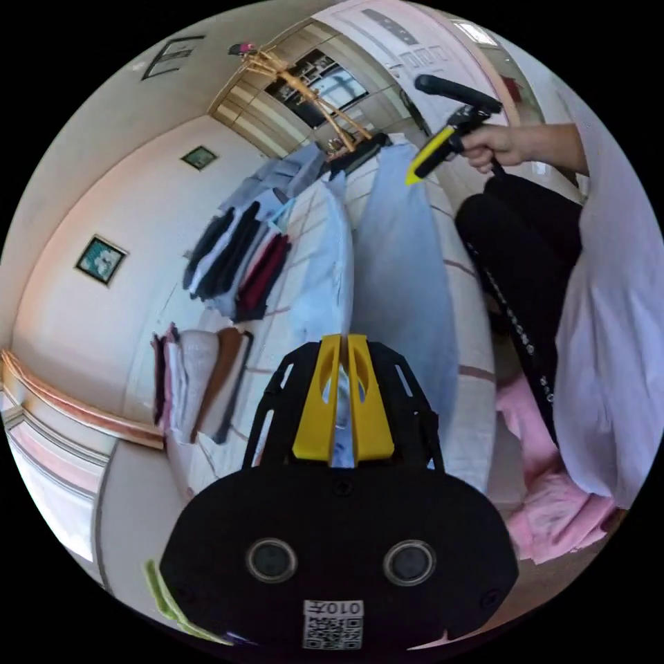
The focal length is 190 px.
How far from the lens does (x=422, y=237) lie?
38.0 cm

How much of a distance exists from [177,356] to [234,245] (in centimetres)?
47.3

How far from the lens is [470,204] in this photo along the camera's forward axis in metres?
0.38

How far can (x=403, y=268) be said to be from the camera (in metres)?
0.38

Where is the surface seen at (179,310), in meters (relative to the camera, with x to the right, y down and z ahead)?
(-2.094, -0.385, 2.134)

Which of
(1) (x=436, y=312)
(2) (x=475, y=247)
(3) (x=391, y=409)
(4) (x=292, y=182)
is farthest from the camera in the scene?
(4) (x=292, y=182)

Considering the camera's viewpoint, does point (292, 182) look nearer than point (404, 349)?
No

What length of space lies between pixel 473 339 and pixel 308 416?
35.3cm

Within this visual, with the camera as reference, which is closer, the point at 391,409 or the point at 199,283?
the point at 391,409

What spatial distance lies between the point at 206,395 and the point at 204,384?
0.139ft

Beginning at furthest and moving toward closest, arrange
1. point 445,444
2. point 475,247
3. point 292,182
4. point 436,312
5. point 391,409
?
point 292,182 → point 475,247 → point 436,312 → point 445,444 → point 391,409

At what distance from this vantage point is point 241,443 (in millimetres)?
557

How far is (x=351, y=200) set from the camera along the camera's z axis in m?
0.71

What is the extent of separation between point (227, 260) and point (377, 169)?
2.533 ft

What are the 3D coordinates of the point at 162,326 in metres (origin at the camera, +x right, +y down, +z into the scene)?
(-2.244, -0.154, 1.949)

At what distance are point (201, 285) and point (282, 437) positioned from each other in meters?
0.76

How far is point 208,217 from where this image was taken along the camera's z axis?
2.47 metres

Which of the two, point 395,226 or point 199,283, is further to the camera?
point 199,283

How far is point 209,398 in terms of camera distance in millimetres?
594

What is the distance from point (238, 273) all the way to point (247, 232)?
0.18 metres

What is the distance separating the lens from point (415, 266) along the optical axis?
36.5cm

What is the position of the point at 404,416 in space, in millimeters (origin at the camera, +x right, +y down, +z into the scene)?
(29, 32, 72)

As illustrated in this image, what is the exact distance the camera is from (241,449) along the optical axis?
0.55 metres
